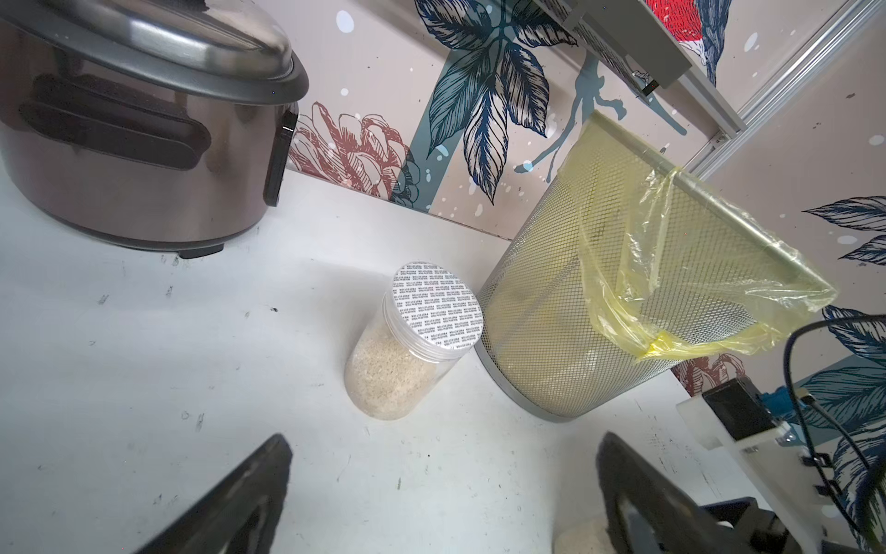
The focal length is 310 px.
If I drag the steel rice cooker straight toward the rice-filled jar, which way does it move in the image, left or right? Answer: Right
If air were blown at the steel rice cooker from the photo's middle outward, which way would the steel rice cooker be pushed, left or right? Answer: Left
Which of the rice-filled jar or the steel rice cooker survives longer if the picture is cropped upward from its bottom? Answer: The steel rice cooker
